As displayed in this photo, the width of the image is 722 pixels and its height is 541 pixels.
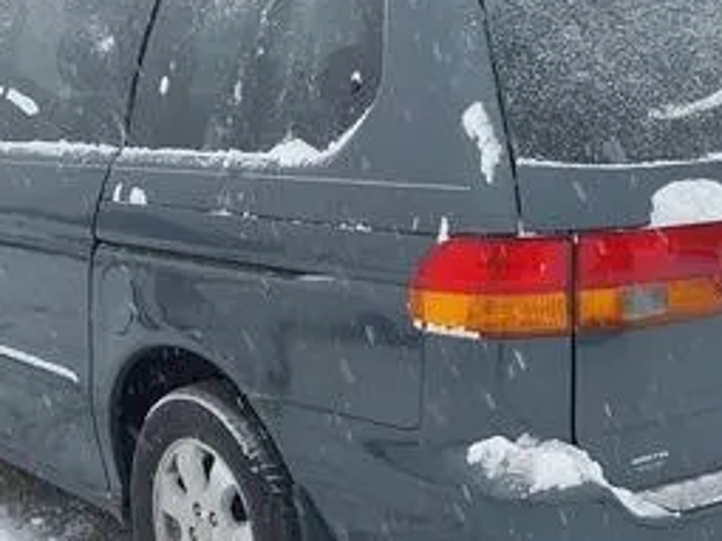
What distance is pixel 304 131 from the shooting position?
315 centimetres

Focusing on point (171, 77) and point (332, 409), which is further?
point (171, 77)

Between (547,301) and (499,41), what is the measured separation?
0.54 m

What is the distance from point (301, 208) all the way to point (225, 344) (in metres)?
0.42

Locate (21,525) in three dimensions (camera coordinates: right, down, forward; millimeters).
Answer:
(-1079, 816, 4652)

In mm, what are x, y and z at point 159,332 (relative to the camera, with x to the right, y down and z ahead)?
(-481, 152, 3494)

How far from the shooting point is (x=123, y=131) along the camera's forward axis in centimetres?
372

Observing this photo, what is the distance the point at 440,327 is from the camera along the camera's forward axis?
2.75 meters

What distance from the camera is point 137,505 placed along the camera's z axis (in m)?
3.72

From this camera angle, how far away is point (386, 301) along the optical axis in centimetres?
285

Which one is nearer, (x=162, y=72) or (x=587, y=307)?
(x=587, y=307)

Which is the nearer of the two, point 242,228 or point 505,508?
point 505,508

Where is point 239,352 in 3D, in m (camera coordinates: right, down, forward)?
(-0.27, 0.19, 3.25)

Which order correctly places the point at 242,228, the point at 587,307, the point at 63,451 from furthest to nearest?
the point at 63,451
the point at 242,228
the point at 587,307

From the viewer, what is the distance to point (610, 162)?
2.75 metres

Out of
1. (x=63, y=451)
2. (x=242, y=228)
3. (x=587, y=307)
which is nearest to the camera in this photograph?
(x=587, y=307)

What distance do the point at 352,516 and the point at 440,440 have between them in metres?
0.35

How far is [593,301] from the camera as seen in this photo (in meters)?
2.69

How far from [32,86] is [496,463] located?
2.08 metres

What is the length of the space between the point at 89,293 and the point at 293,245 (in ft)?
2.87

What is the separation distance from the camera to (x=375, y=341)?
9.48ft

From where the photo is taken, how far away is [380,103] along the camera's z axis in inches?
116

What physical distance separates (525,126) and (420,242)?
0.30 m
